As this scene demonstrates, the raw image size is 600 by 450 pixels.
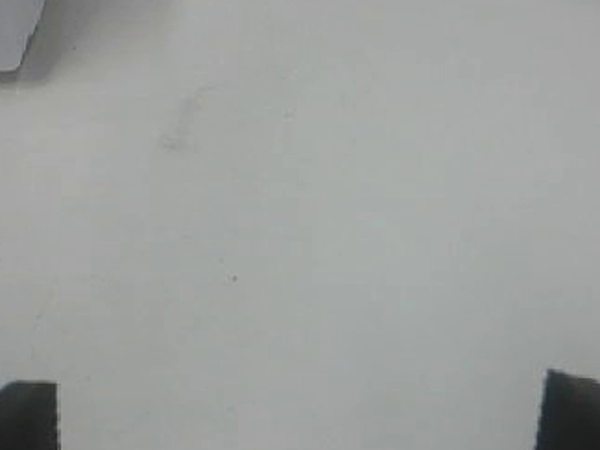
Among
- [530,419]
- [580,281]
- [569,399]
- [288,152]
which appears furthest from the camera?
[288,152]

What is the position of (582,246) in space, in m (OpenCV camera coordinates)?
(0.143, 0.011, 0.467)

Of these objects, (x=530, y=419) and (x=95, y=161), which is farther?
(x=95, y=161)

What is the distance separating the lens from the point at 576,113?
53.1cm

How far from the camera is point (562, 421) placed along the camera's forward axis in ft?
0.36

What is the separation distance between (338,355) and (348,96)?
176mm

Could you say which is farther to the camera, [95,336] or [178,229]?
[178,229]

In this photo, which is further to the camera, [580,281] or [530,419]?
[580,281]

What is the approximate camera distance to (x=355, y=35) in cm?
56.9

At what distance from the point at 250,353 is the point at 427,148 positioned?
16.3 centimetres

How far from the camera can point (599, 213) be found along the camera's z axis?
482mm

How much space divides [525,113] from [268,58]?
155mm

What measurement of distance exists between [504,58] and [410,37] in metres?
0.06

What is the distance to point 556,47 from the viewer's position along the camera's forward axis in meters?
0.57

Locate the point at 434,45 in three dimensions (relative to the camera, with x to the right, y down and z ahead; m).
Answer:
(0.083, -0.111, 0.567)

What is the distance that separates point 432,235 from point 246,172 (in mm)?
104

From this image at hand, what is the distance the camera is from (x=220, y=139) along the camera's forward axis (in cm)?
50.6

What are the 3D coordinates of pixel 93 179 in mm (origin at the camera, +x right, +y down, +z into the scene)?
(-109, -24, 484)

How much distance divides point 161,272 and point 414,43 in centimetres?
22.8

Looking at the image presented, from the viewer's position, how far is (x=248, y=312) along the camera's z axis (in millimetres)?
434

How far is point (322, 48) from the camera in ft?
1.84

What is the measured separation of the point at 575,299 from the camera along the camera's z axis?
44.5 centimetres

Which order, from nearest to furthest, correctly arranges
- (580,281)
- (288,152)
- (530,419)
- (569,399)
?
(569,399) < (530,419) < (580,281) < (288,152)
